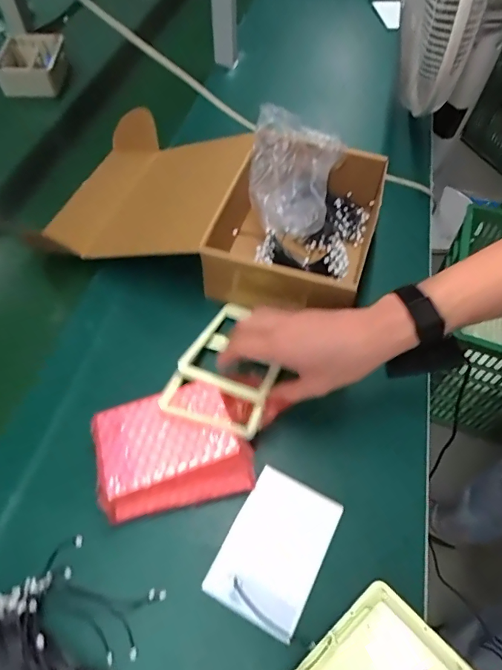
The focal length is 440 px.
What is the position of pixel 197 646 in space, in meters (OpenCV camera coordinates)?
(-0.046, 0.267, 0.372)

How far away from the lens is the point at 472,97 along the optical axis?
80.7cm

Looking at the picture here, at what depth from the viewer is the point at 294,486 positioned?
44.0cm

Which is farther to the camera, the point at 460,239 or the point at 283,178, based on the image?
the point at 460,239

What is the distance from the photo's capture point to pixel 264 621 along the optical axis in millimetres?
376

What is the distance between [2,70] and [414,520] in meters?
0.996

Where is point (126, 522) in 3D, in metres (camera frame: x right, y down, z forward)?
(-0.117, 0.177, 0.414)

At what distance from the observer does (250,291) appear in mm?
562

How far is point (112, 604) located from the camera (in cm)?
38.1

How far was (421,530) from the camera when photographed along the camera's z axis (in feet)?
1.382

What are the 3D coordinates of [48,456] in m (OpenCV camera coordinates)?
(-0.215, 0.129, 0.467)

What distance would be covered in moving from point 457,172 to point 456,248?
2.522ft

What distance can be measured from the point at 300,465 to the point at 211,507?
0.101m

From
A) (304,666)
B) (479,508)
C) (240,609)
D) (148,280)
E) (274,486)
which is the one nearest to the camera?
(304,666)

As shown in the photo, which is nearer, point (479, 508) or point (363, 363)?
point (363, 363)

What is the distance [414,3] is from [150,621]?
0.875 metres

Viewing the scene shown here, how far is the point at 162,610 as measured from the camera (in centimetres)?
38.1

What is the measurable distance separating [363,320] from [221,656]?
0.319 metres

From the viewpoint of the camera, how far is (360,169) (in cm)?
61.8

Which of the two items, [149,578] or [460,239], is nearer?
[149,578]

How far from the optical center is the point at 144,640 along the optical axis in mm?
368

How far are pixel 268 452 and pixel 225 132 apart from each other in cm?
76.5

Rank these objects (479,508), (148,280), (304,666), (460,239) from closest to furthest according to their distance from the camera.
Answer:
(304,666), (148,280), (479,508), (460,239)
